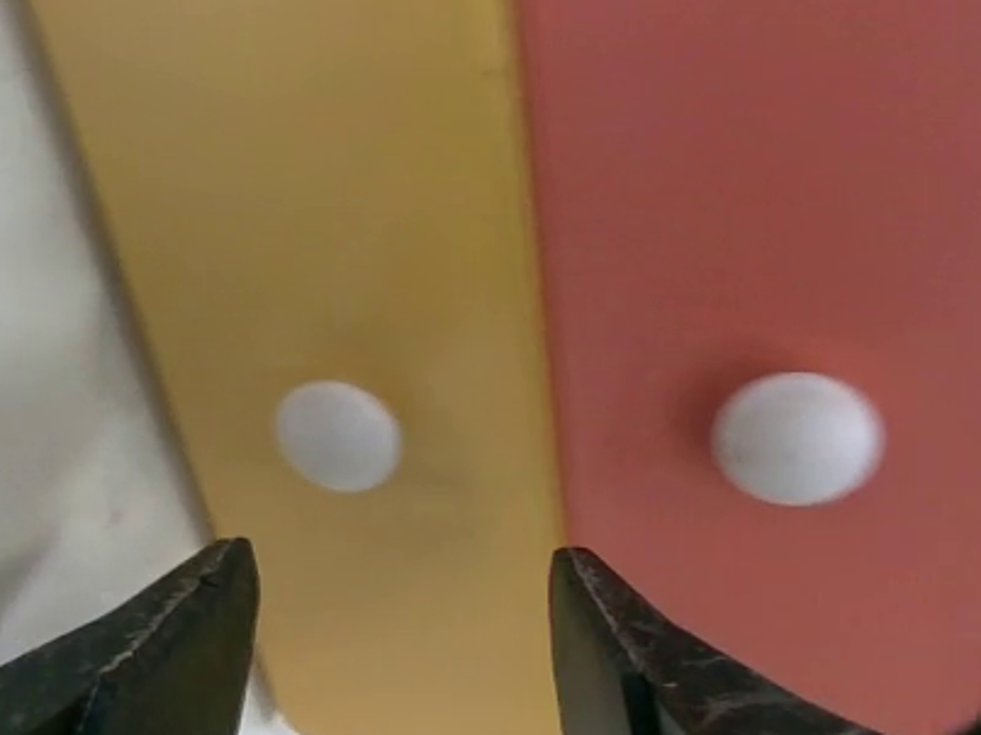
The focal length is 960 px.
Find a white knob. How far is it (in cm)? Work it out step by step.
Location: (799, 436)
Endpoints: (714, 439), (884, 439)
Apparent size = 884 - 714 = 170 px
Actual size: about 2.3 cm
Distance = focal length * actual size / apparent size = 960 * 2.3 / 170 = 13.0 cm
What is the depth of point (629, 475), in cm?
15.1
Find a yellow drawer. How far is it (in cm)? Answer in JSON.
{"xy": [281, 47], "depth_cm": 12.7}
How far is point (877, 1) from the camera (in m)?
0.105
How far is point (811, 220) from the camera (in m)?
0.120
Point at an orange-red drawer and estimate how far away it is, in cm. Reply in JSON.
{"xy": [843, 101], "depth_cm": 11.2}
